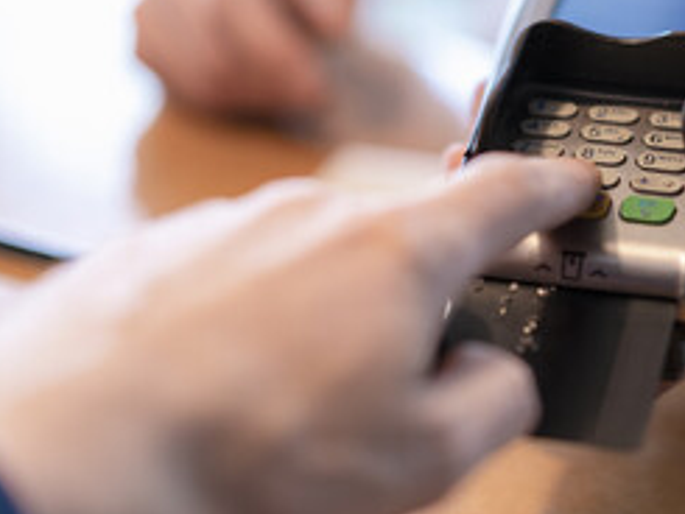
- What's the z-distance of the card reader keypad @ x=616, y=152 from the camera? In mm, please.
- Maybe 666mm.
